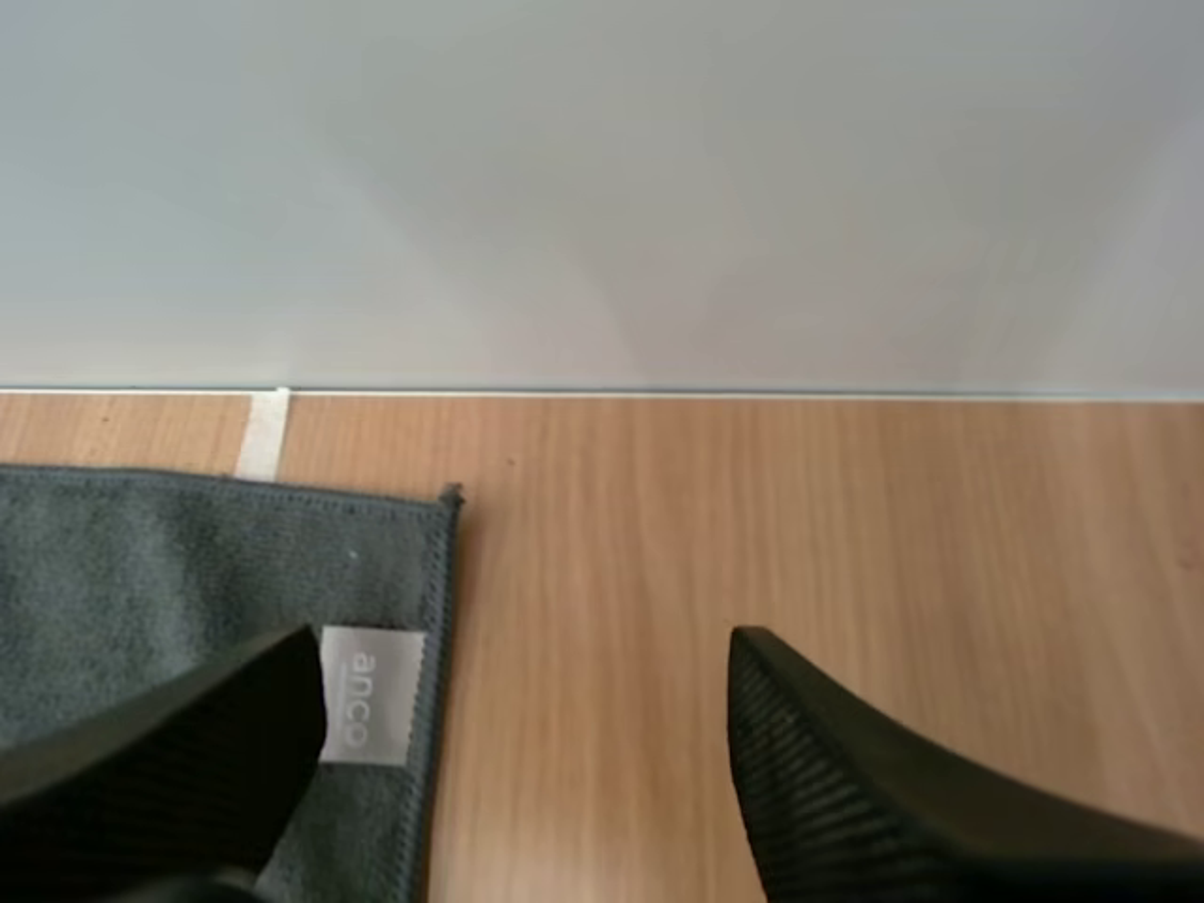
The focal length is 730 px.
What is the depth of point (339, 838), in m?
0.17
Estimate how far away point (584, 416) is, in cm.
19.8
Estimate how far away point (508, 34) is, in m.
0.10
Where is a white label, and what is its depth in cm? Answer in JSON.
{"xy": [367, 693], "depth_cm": 18.0}
